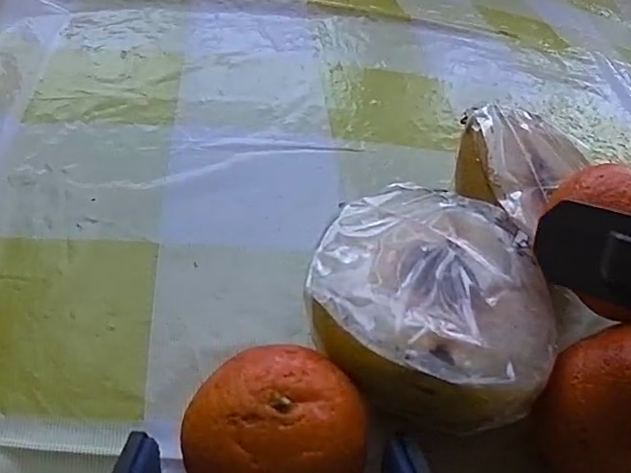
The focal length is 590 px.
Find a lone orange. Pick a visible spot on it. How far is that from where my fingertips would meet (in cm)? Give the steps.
Where the fingertips would meet: pixel (272, 456), depth ≈ 13.1 cm
Lone orange: pixel (274, 435), depth ≈ 10.3 cm
Forward = object depth − fingertip depth = 10.3 − 13.1 = -2.8 cm
Right of the fingertips ≈ 0.0 cm
Down from the fingertips ≈ -1.1 cm
Distance = √(forward² + right² + down²) = √((-2.8)² + 0.0² + (-1.1)²) = 3.0 cm
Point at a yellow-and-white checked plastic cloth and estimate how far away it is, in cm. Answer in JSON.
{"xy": [46, 246], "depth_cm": 15.9}
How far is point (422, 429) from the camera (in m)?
0.141
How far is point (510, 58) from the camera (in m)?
0.280
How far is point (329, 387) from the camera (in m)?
0.110
